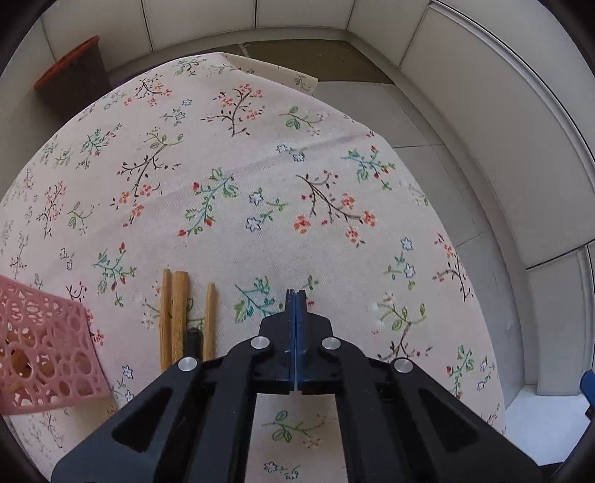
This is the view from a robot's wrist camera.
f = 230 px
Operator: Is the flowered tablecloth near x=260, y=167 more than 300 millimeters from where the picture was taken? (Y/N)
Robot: N
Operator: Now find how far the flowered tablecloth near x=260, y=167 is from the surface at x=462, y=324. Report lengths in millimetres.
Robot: Best guess: 184 millimeters.
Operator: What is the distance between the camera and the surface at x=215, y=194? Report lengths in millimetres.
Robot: It's about 139 millimeters away.
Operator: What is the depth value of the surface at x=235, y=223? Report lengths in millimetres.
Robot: Roughly 134 millimeters.
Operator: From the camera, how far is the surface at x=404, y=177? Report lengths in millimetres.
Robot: Maybe 160 millimeters.
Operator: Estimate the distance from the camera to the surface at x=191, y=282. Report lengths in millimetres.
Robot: I'd say 119 millimeters.
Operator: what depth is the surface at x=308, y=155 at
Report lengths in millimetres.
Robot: It's roughly 157 millimeters from the lens.
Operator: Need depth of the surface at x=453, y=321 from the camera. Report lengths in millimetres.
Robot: Estimated at 128 millimeters.
